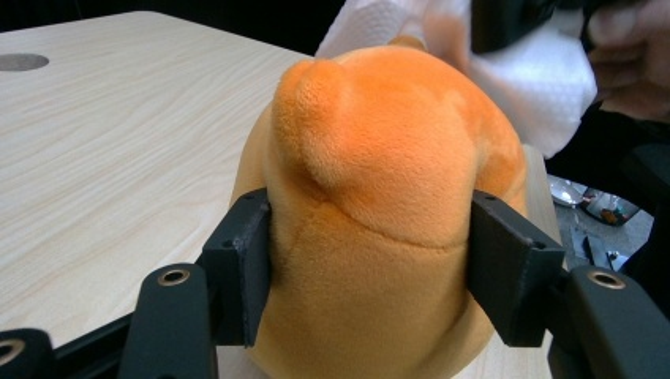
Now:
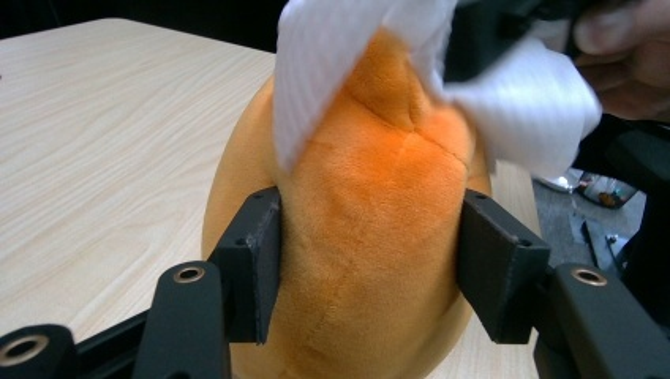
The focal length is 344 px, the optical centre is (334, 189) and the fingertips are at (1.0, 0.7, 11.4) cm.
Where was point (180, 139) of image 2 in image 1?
[221, 128]
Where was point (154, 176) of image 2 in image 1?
[199, 160]
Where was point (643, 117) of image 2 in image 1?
[654, 117]
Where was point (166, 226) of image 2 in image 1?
[214, 206]
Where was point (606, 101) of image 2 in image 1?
[619, 99]
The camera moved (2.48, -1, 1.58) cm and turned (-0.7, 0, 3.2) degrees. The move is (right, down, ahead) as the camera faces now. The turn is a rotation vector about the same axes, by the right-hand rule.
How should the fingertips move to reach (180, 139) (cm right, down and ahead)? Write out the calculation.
Match in image 1: (221, 128)
Lens distortion: small
Without the rotation = (221, 128) rotated by (0.7, 0, -3.2) degrees = (217, 130)
Disparity in x = 217 − 180 = 37 px
Pixels from centre = 217 − 334 = -117 px
Depth = (focal length × move right − pixels from centre × move ahead) ÷ disparity = (344 × 2.48 − (-117) × 1.58) ÷ 37 = (853.12 − (-184.86)) ÷ 37 = 1037.98 ÷ 37 = 28.1 cm
Right of the camera = (x − centre x) × depth ÷ focal length = (180 − 334) × 28.1 ÷ 344 = -12.6 cm
Down from the camera = (y − centre y) × depth ÷ focal length = (139 − 189) × 28.1 ÷ 344 = -4.1 cm
From the fingertips = (right, down, depth) − fingertips = (-12.6, -4.1, 28.1) − (1.0, 0.7, 11.4) = (-13.6, -4.8, 16.7) cm
Between the fingers? no
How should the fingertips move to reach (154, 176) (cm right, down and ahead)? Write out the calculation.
Match in image 1: (199, 160)
Lens distortion: small
Without the rotation = (199, 160) rotated by (0.7, 0, -3.2) degrees = (197, 163)
Disparity in x = 197 − 154 = 43 px
Pixels from centre = 197 − 334 = -137 px
Depth = (focal length × move right − pixels from centre × move ahead) ÷ disparity = (344 × 2.48 − (-137) × 1.58) ÷ 43 = (853.12 − (-216.46)) ÷ 43 = 1069.58 ÷ 43 = 24.9 cm
Right of the camera ≈ -13.2 cm
Down from the camera ≈ -1.0 cm
From the fingertips = (right, down, depth) − fingertips = (-13.2, -1.0, 24.9) − (1.0, 0.7, 11.4) = (-14.2, -1.7, 13.5) cm
Between the fingers? no
